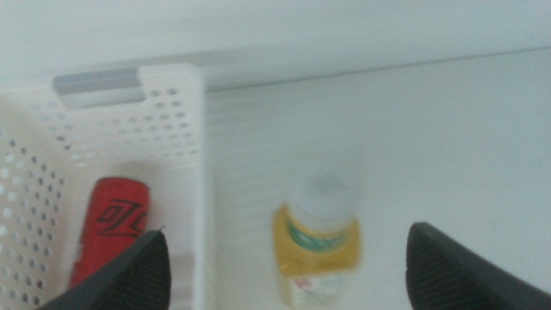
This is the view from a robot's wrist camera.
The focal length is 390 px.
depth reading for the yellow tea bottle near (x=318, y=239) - 225 millimetres.
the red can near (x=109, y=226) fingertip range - 284 millimetres.
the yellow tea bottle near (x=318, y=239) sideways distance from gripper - 20 millimetres right.
